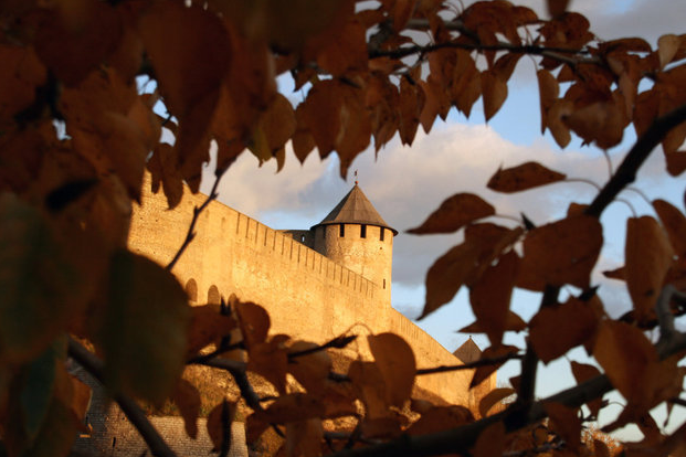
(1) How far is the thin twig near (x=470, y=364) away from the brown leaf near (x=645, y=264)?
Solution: 11.3 centimeters.
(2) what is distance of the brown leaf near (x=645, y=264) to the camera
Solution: 57.3 centimeters.
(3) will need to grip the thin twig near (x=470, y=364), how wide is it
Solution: 0.3 centimeters.
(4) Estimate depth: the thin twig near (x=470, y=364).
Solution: 59.7 centimeters.
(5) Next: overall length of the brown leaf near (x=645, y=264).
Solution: 5.7 centimeters.
